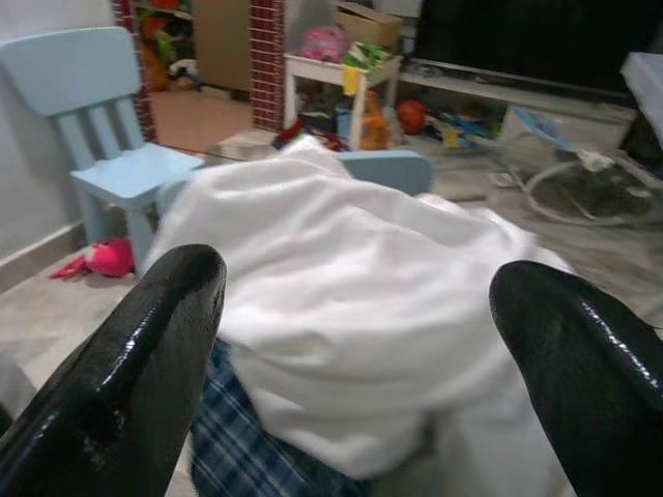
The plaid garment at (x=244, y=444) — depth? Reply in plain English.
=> It's 25.5 cm away.
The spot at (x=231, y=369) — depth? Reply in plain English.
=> It's 26.3 cm away.
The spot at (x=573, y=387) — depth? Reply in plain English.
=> It's 7.4 cm away.
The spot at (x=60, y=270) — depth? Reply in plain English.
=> It's 126.0 cm away.
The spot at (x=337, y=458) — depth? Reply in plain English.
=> It's 23.4 cm away.
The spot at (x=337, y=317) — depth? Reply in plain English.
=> It's 24.8 cm away.
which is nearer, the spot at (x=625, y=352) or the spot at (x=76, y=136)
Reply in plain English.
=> The spot at (x=625, y=352) is closer.
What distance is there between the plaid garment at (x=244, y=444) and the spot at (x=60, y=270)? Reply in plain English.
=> I get 126.5 cm.
